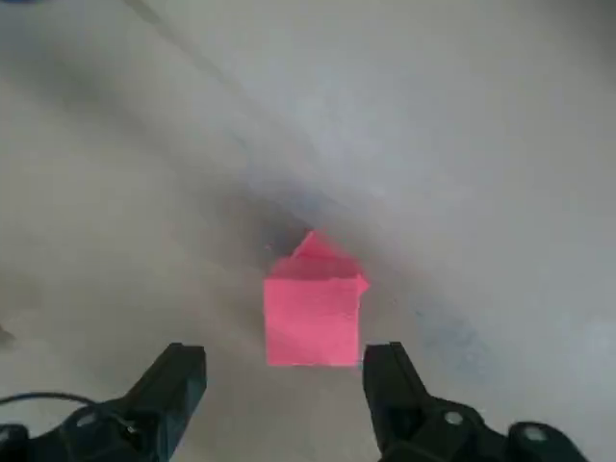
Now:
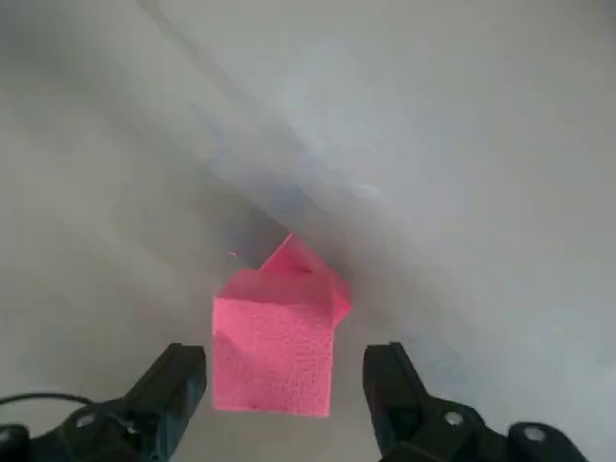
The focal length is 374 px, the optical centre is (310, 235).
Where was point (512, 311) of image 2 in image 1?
[503, 284]
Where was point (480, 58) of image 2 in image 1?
[462, 75]
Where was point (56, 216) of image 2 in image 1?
[117, 227]
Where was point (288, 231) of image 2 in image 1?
[310, 227]
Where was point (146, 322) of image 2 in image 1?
[196, 312]
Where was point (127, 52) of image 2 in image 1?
[170, 88]
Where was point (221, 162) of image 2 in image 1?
[252, 174]
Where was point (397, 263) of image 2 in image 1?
[404, 249]
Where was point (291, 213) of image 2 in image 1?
[312, 212]
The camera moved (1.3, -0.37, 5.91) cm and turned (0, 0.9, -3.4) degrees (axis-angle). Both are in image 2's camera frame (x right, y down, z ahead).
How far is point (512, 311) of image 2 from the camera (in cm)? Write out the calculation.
In image 1: (503, 284)
Lens distortion: small
Corrected for the turn = (503, 284) rotated by (0, -0.9, 3.4) degrees = (492, 295)
Parallax in x = 492 − 512 = -20 px
Pixels from centre = 492 − 310 = 182 px
Depth = (focal length × move right − pixels from centre × move ahead) ÷ parallax = (374 × 1.3 − 182 × 5.91) ÷ (-20) = (486.2 − 1075.62) ÷ (-20) = -589.42 ÷ (-20) = 29.5 cm
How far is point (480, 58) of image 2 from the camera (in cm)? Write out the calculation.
In image 1: (462, 75)
Lens distortion: small
Corrected for the turn = (462, 75) rotated by (0, -0.9, 3.4) degrees = (464, 85)
Parallax in y = 85 − 58 = 27 px
Pixels from centre = 85 − 235 = -150 px
Depth = (focal length × move down − pixels from centre × move ahead) ÷ parallax = (374 × (-0.37) − (-150) × 5.91) ÷ 27 = (-138.38 − (-886.5)) ÷ 27 = 748.12 ÷ 27 = 27.7 cm
